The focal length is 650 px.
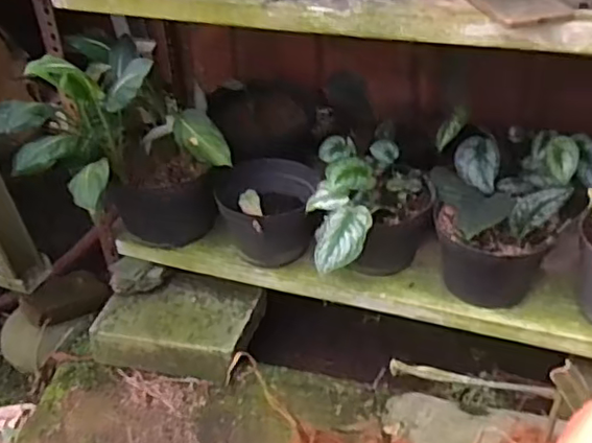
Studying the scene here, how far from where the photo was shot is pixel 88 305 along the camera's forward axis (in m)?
1.286

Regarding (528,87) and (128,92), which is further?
(528,87)

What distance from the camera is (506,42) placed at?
0.740 meters

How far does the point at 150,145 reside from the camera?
1091mm

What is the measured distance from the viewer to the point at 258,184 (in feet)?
4.054

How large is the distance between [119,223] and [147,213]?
3.94 inches

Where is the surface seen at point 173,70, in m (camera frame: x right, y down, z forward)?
(-0.260, -0.320, 1.371)

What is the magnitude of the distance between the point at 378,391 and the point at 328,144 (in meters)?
0.414

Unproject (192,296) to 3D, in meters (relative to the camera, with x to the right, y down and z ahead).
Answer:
(-0.188, 0.135, 1.167)

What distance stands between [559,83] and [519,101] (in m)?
0.078

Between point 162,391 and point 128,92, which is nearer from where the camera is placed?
point 128,92

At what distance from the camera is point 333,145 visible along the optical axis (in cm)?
104.3

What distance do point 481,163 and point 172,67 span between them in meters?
0.689

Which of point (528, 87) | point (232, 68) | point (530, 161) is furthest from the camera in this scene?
point (232, 68)

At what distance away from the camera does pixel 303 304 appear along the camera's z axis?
1172 millimetres

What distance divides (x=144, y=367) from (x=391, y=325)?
45.2cm

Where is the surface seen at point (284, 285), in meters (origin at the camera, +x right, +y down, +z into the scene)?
(-0.020, 0.107, 1.085)

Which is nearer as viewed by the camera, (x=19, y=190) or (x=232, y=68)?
(x=19, y=190)

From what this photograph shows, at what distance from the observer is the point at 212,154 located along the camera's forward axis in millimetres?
997

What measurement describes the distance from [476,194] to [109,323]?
652mm

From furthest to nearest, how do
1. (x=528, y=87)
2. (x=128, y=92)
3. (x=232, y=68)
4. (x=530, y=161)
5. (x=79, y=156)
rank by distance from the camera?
(x=232, y=68) > (x=528, y=87) > (x=530, y=161) > (x=79, y=156) > (x=128, y=92)

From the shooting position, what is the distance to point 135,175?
1.086 metres

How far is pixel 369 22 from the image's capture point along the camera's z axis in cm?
77.8
